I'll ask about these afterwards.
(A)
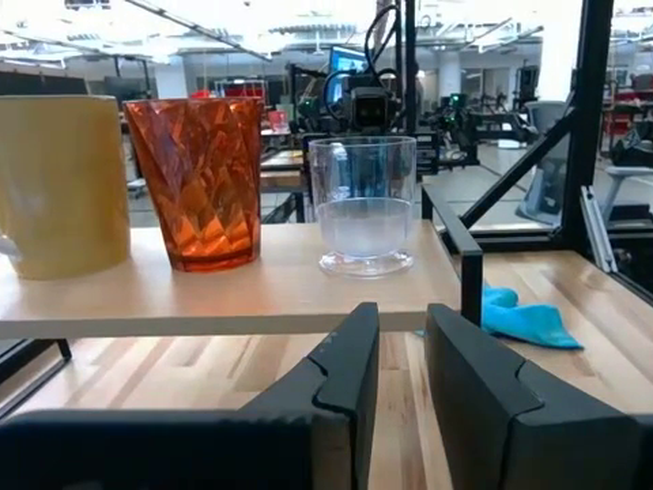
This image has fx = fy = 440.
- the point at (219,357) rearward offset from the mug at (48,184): 0.19 m
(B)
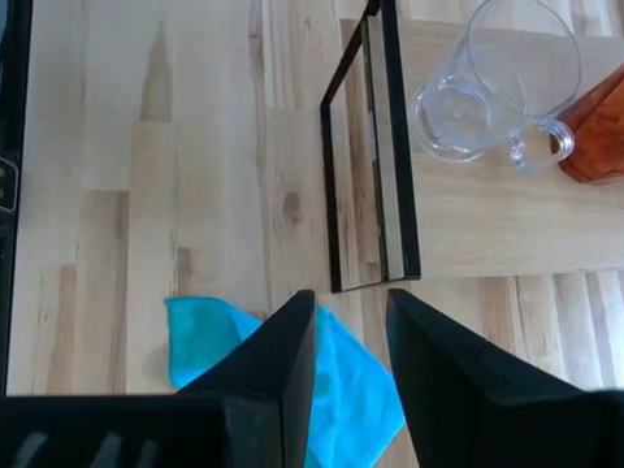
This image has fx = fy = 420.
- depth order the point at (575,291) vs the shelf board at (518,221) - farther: The point at (575,291)
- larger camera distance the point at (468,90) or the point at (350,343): The point at (350,343)
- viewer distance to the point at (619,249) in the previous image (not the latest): 0.72 m
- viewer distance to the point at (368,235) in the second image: 0.44 m
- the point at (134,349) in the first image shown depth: 0.51 m
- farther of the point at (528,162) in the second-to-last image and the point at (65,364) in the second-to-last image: The point at (528,162) in the second-to-last image
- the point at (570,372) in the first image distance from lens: 0.40 m
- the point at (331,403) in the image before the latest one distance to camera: 0.06 m
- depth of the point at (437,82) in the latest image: 0.28 m
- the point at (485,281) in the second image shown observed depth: 0.45 m
